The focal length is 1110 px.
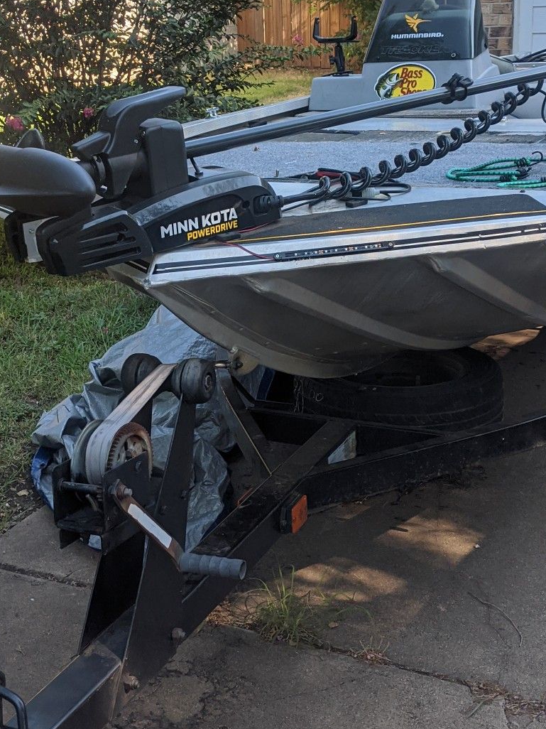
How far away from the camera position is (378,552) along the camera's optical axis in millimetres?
3780

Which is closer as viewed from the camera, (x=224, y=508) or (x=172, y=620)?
(x=172, y=620)

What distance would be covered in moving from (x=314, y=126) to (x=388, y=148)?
119 cm

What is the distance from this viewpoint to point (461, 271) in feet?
8.63

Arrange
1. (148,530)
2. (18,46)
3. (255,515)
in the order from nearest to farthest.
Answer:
1. (148,530)
2. (255,515)
3. (18,46)

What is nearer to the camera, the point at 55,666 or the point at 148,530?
the point at 148,530

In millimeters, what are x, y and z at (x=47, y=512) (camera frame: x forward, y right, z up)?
(4058, -811, -530)

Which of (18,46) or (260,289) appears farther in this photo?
(18,46)

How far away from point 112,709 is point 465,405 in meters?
1.53

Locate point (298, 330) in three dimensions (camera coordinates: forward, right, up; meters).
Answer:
(2.84, 0.07, 0.09)

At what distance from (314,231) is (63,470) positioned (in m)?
0.81

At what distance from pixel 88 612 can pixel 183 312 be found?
71cm

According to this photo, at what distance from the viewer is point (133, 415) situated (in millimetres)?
2483

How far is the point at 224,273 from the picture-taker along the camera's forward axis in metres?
2.42

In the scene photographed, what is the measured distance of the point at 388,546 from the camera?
382 centimetres

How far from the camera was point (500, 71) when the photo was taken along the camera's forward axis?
5.53 meters

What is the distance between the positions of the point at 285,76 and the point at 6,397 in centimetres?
1428

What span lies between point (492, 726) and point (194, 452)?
3.69 ft

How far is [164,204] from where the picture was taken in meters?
2.42

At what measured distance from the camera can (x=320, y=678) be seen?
311 cm

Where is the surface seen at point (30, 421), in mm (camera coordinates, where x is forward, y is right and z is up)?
(4727, -1021, -238)

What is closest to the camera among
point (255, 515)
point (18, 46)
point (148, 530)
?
point (148, 530)

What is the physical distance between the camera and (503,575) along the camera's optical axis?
3.60 metres
